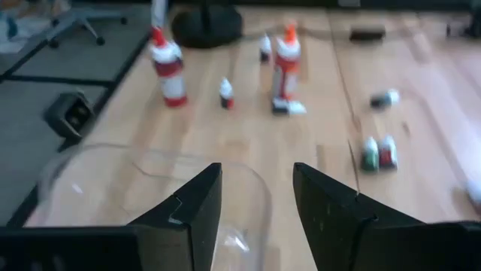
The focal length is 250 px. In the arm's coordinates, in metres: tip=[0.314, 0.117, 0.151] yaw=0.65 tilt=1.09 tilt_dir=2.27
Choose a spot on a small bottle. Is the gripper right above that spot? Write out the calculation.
Small bottle: pixel (226, 92)
Spot straight below the gripper: (263, 269)
Gap right in the image ~ -0.040 m
Gap up in the image ~ 0.218 m
Image right, in the arm's axes = (cos(yaw), sin(yaw)) = (cos(0.65), sin(0.65)) = (0.796, 0.605)
Image up, in the arm's axes = (-sin(yaw), cos(yaw)) = (-0.605, 0.796)
Move = gap right * image right + gap up * image up = -0.040 * (0.796, 0.605) + 0.218 * (-0.605, 0.796) = (-0.164, 0.149) m
New position = tip + move = (0.314, 0.117) + (-0.164, 0.149) = (0.150, 0.266) m
Length of the move = sqrt((-0.164)**2 + 0.149**2) = 0.222 m
Lined up (within 0.02 m)? 0.222 >= 0.02, so no
